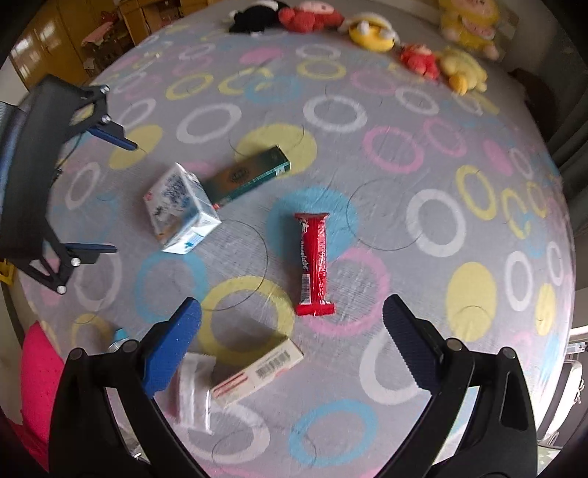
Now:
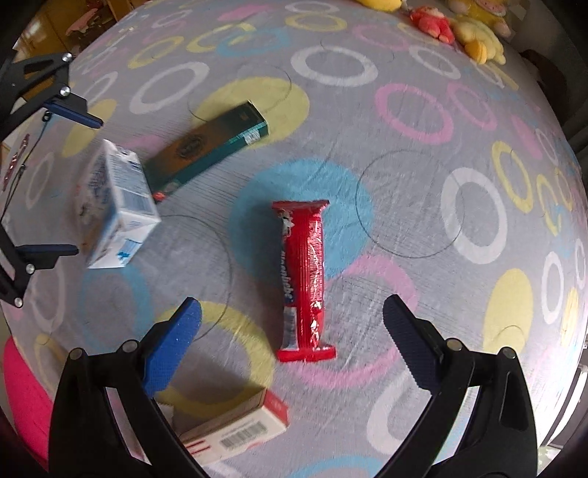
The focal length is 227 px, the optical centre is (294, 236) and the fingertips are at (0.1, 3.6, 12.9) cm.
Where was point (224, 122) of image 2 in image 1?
[262, 160]
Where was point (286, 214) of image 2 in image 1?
[304, 220]
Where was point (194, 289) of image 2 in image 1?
[242, 267]
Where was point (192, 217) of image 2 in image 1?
[239, 221]
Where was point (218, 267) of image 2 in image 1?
[259, 253]
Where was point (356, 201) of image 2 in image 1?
[347, 214]
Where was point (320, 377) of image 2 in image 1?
[324, 327]
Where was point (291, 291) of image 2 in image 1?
[306, 264]
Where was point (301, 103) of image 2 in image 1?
[311, 146]
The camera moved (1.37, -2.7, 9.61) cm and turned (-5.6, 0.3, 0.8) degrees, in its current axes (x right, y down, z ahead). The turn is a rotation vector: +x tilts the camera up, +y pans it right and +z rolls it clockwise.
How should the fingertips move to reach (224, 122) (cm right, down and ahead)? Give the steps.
Match in image 1: (262, 160)
Lens distortion: too large to triangulate
Depth ~ 16.5 cm
Right of the camera ~ -5.8 cm
Down from the camera ~ -9.5 cm
Offset = (right, down, depth) - fingertips = (-5.8, -9.5, 16.5) - (0.1, 3.6, 12.9) = (-5.9, -13.1, 3.6) cm
Would the fingertips close on that exact spot? no
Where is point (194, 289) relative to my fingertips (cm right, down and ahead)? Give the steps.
Match in image 1: (242, 267)
Lens distortion: too large to triangulate
Depth ~ 15.1 cm
Right of the camera ~ -7.2 cm
Down from the camera ~ 3.9 cm
Offset = (right, down, depth) - fingertips = (-7.2, 3.9, 15.1) - (0.1, 3.6, 12.9) = (-7.3, 0.3, 2.2) cm
Would the fingertips close on that exact spot? no
